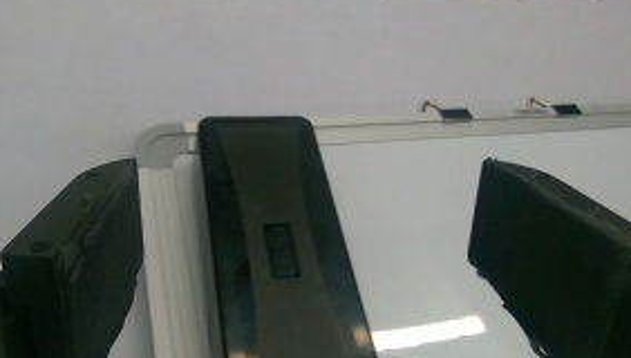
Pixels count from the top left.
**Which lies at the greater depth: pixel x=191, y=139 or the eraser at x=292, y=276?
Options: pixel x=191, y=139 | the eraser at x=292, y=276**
pixel x=191, y=139

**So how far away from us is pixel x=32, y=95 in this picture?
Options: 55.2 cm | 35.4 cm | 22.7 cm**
22.7 cm

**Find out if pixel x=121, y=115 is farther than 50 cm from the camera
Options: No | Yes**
No

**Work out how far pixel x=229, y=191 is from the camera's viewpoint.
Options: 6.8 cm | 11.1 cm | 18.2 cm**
18.2 cm

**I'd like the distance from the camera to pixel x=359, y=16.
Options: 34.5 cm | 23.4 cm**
34.5 cm

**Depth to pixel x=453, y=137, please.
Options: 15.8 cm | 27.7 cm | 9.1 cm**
27.7 cm

